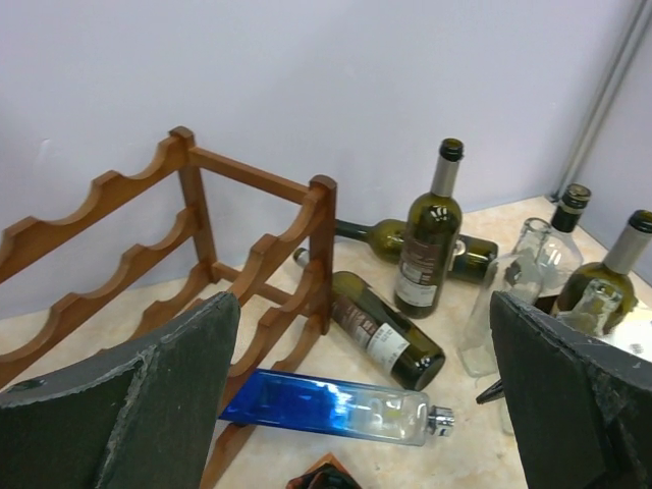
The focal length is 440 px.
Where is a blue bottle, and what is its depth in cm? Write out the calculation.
Location: (290, 401)
Edge pixels: (334, 434), (341, 381)
Apparent span = √((341 − 334)² + (434 − 381)²) = 53 px
Physical span ≈ 5.8 cm
Depth = focal length × physical span / apparent span = 440 × 5.8 / 53 = 48.2 cm
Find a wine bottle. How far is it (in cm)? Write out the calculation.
Location: (435, 216)
Edge pixels: (407, 221), (457, 234)
Apparent span = √((457 − 407)² + (234 − 221)²) = 52 px
Physical span ≈ 7.0 cm
Depth = focal length × physical span / apparent span = 440 × 7.0 / 52 = 59.2 cm
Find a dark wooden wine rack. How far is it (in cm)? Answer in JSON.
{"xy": [33, 236], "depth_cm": 41.3}
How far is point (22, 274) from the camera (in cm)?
62.8
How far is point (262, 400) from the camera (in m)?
0.493
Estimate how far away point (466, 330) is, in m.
0.646
